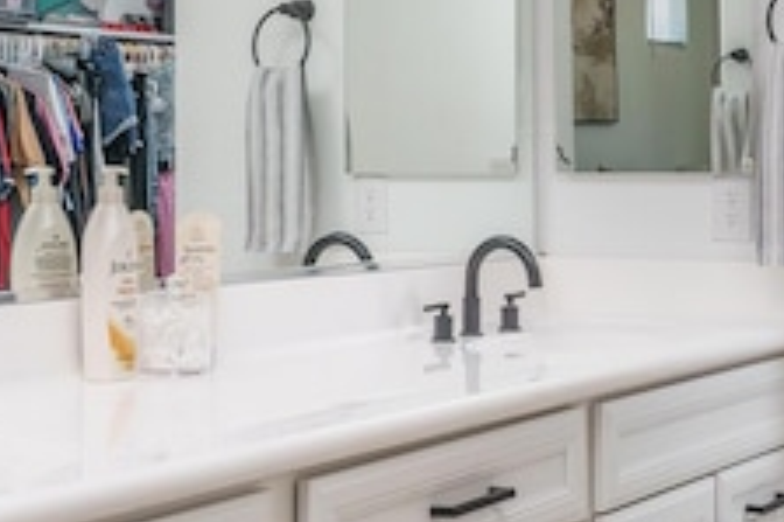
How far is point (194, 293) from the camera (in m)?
2.17
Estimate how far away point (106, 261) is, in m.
2.05
